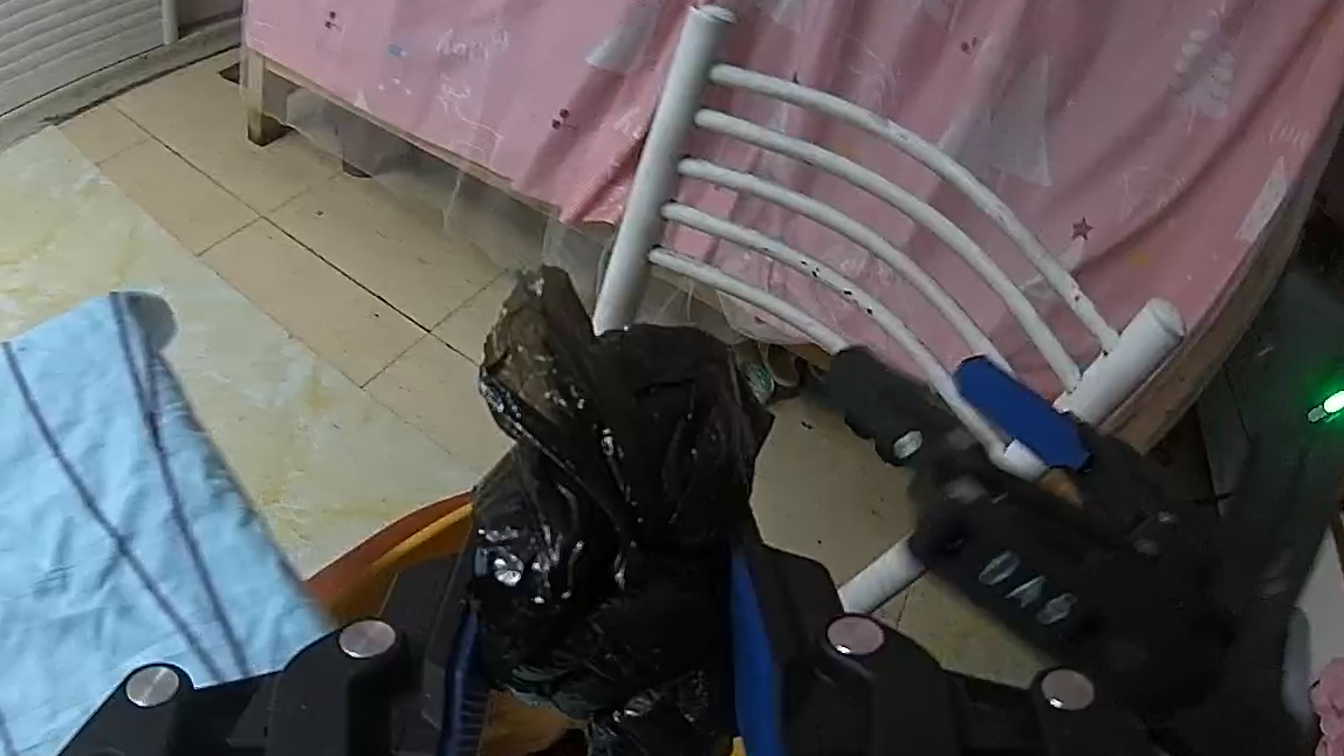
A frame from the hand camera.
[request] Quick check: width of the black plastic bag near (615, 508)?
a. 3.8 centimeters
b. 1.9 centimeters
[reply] a
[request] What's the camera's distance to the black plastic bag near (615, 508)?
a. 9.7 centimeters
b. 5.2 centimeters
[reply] a
